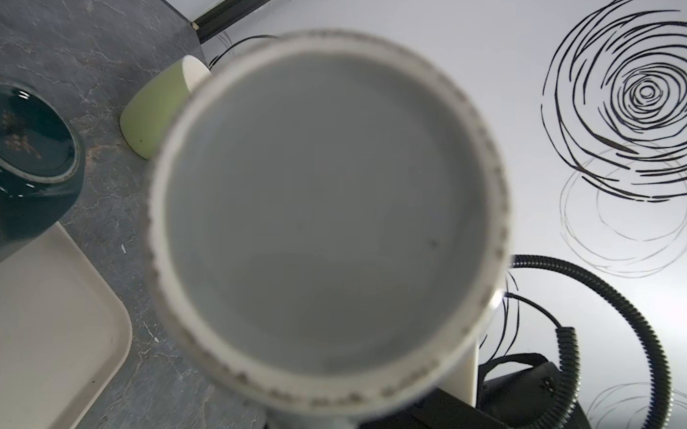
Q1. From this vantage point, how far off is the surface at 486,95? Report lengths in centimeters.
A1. 62.0 centimeters

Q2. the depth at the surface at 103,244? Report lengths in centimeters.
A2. 27.7 centimeters

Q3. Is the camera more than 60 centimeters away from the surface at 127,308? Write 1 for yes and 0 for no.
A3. 0

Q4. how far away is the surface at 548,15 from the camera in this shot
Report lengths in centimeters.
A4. 60.5 centimeters

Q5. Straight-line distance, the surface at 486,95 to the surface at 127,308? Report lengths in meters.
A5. 0.630 meters

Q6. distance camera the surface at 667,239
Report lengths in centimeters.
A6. 58.7 centimeters

